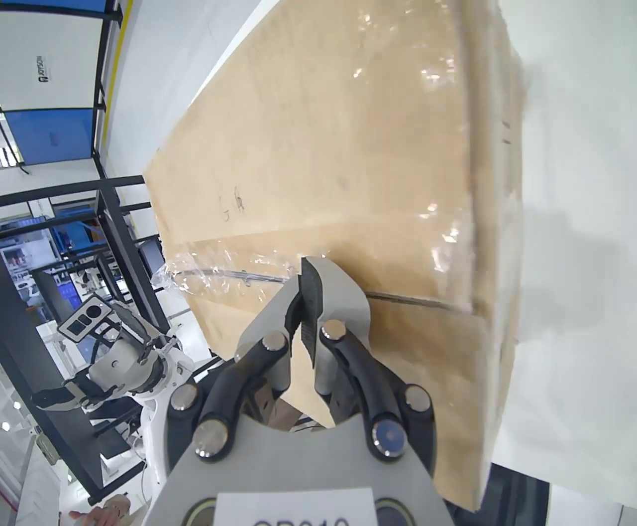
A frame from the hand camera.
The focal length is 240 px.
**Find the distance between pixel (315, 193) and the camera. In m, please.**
0.102 m

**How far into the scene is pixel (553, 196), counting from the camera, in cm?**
16.6 cm

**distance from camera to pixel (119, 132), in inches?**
103.2 in

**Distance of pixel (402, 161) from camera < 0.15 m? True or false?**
true

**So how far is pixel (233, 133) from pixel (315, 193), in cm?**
6.1 cm

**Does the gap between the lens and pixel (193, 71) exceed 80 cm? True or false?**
true

